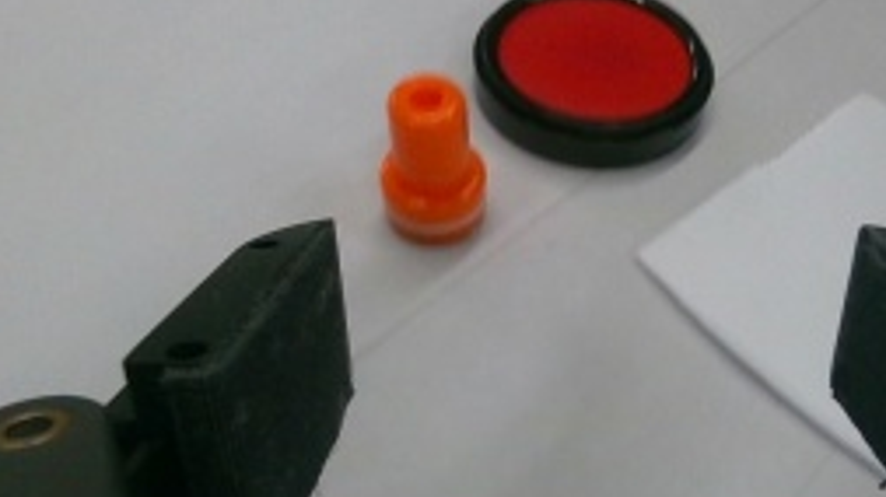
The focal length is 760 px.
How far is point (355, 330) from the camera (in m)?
0.17
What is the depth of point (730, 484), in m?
0.16
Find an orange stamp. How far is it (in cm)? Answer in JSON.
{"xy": [432, 159], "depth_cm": 17.3}
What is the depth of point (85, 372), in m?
0.16
